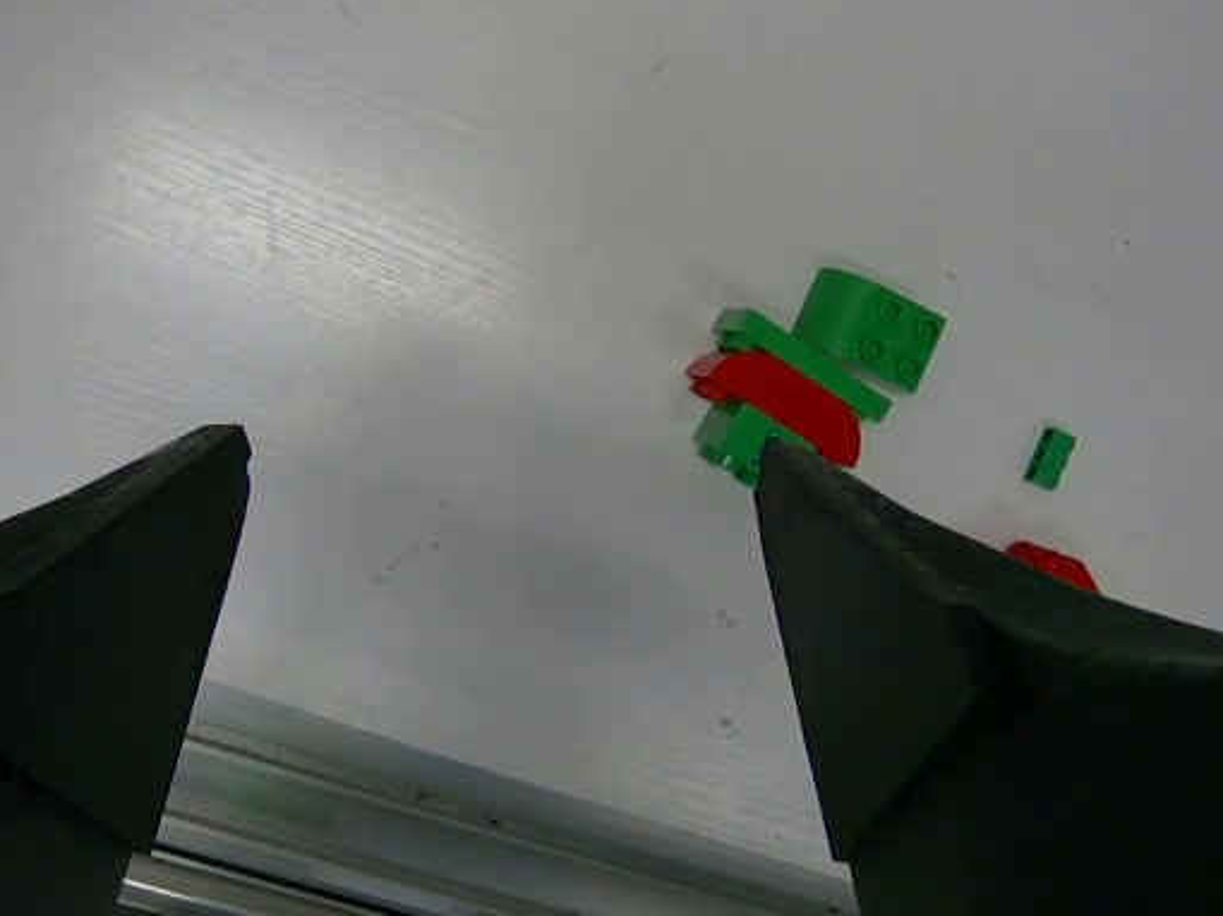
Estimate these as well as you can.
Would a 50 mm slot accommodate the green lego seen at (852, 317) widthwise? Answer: Yes
